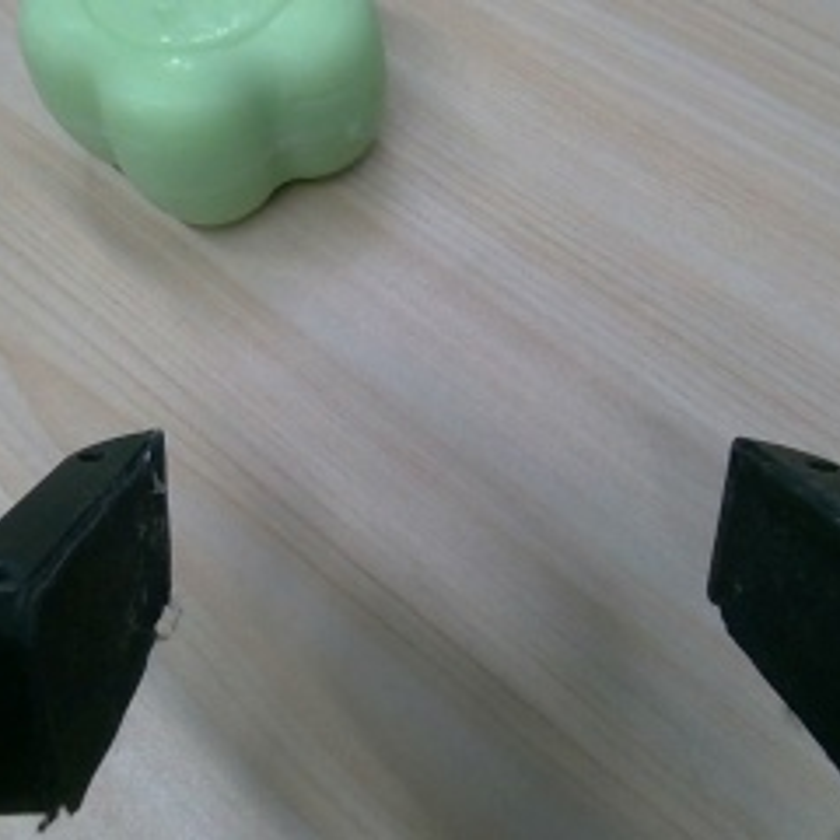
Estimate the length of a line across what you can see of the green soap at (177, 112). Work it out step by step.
Physical size ≈ 5.9 cm
Opposite edges: (54, 112), (379, 112)
Size in pixels = 379 − 54 = 325 px
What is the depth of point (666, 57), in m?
0.162
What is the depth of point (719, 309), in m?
0.143
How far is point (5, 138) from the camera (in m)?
0.163
